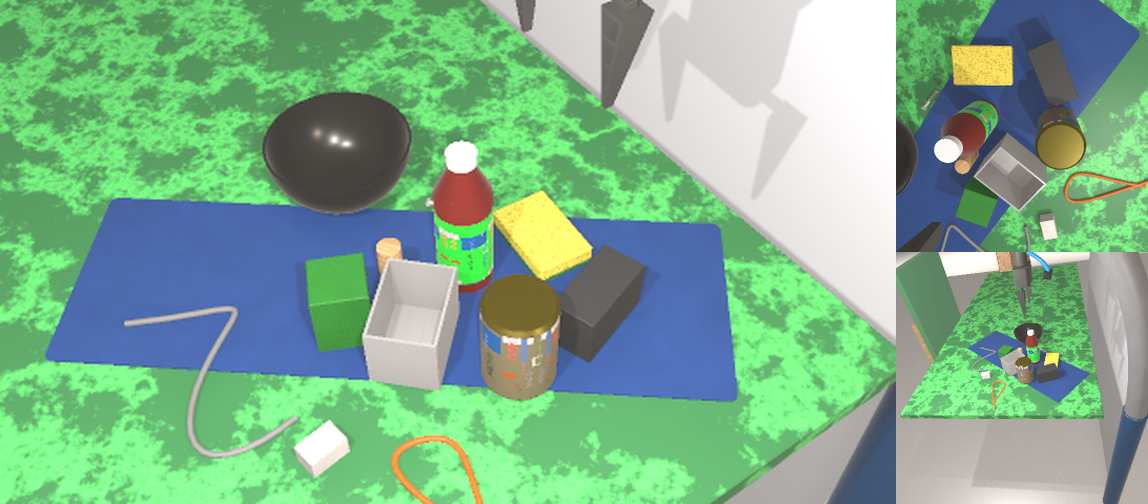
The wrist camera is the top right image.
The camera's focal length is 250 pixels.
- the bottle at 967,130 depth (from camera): 33.4 cm.
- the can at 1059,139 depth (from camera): 35.9 cm.
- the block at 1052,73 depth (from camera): 38.1 cm.
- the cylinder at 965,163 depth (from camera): 43.8 cm.
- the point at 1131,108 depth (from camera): 44.7 cm.
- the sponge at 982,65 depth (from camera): 42.6 cm.
